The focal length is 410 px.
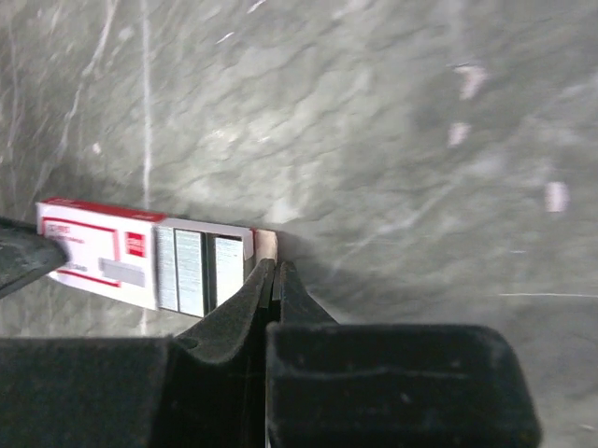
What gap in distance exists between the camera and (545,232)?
115mm

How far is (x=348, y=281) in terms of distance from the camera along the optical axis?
0.471 ft

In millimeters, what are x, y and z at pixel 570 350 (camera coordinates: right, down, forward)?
(77, 36, 116)

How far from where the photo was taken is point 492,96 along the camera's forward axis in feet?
0.38

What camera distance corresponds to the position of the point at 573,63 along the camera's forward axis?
10.6 cm

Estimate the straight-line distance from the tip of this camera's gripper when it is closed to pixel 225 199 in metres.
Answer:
0.04

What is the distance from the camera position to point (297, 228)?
5.89 inches

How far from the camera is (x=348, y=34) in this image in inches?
5.16

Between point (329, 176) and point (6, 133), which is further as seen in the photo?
point (6, 133)

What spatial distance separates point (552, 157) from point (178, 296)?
141 mm

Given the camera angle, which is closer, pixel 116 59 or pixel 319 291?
pixel 319 291

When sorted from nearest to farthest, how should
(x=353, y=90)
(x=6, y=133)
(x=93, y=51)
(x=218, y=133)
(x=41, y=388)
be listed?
(x=41, y=388) → (x=353, y=90) → (x=218, y=133) → (x=93, y=51) → (x=6, y=133)

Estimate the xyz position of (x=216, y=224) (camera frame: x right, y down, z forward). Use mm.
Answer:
(-34, 0, 164)

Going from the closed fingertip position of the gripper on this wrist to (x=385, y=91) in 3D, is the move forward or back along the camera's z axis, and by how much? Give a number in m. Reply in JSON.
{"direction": "back", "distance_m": 0.021}

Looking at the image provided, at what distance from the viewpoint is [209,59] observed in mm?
156

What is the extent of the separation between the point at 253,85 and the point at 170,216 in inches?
2.68

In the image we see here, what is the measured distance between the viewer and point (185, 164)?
0.17 metres

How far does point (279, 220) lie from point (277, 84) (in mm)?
49

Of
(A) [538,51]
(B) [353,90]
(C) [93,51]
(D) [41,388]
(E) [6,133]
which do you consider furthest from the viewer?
(E) [6,133]

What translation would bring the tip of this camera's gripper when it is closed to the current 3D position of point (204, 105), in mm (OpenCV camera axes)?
(-30, -65, 12)

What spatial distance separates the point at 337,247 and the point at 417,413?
11.4 centimetres

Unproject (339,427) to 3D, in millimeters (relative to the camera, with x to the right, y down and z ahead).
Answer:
(3, 15, 30)

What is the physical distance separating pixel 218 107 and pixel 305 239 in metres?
0.06

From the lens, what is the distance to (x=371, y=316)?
0.464 feet

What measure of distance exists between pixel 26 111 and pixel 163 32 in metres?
0.10

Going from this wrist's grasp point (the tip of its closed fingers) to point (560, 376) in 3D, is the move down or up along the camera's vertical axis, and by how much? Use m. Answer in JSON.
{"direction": "down", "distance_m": 0.027}

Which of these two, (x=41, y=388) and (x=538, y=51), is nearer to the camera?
(x=41, y=388)
